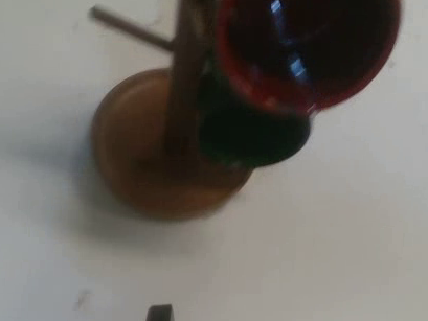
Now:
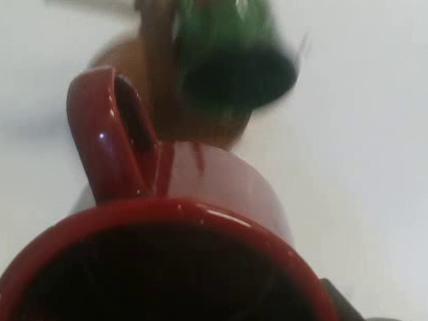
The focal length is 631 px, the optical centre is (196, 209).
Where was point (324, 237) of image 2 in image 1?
[306, 302]
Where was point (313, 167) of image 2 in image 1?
[304, 233]
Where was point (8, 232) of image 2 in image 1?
out of view
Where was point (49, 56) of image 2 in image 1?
[65, 87]
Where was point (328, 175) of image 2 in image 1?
[317, 242]
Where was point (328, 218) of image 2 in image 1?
[312, 283]
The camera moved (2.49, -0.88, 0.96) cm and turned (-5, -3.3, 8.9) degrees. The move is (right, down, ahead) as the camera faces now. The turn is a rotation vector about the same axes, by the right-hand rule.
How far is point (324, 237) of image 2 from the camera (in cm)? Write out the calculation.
Match in image 1: (306, 302)
Lens distortion: small
With the camera's turn undone = (306, 302) rotated by (5, 3.3, -8.9) degrees = (352, 226)
Disparity in x = 352 - 324 = 28 px
Pixels from centre = 352 - 196 = 156 px
Depth = (focal length * move right - pixels from centre * move ahead) / disparity = (631 * 2.49 - 156 * 0.96) / 28 = (1571.19 - 149.76) / 28 = 1421.43 / 28 = 50.8 cm
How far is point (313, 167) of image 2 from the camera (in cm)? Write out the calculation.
Match in image 1: (304, 233)
Lens distortion: small
With the camera's turn undone = (304, 233) rotated by (5, 3.3, -8.9) degrees = (340, 158)
Disparity in x = 340 - 313 = 27 px
Pixels from centre = 340 - 196 = 144 px
Depth = (focal length * move right - pixels from centre * move ahead) / disparity = (631 * 2.49 - 144 * 0.96) / 27 = (1571.19 - 138.24) / 27 = 1432.95 / 27 = 53.1 cm
